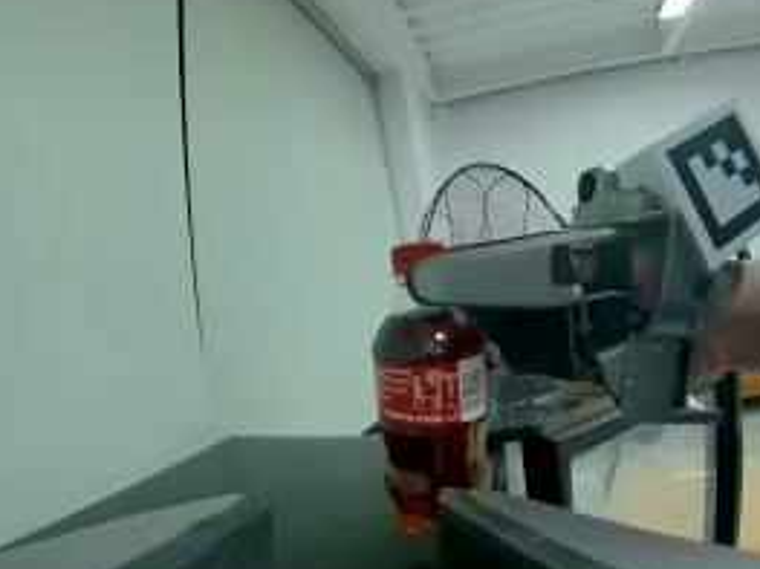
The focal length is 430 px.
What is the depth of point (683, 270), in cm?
17.3
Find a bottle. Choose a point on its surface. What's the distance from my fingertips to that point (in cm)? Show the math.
Where the fingertips would meet: pixel (391, 478), depth ≈ 11.0 cm
Bottle: pixel (429, 353), depth ≈ 19.6 cm
Ahead = object depth - fingertip depth = 19.6 - 11.0 = 8.6 cm
Right of the fingertips ≈ 2.3 cm
Down from the fingertips ≈ -1.9 cm
Total distance = √(ahead² + right² + down²) = √(8.6² + 2.3² + (-1.9)²) = 9.1 cm
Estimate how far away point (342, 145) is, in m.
2.044
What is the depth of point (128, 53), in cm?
86.9
